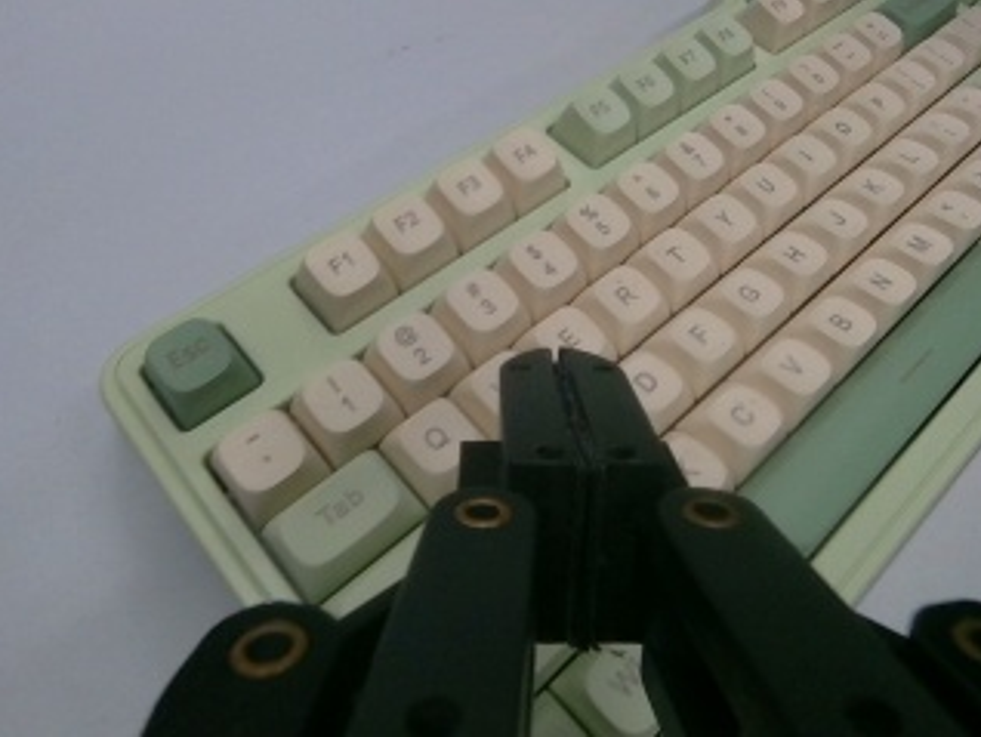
Not the length, the width: how wide is the green Esc key? Tell me briefly.
Answer:
Best guess: 1.8 cm.
When you look at this picture and think about how far things are from the camera, which would you say is nearer, the keyboard or the green Esc key? Answer in a sentence.
Answer:
That's the green Esc key.
Estimate depth: the green space bar. Tell me briefly.
Answer:
13.4 cm, roughly.
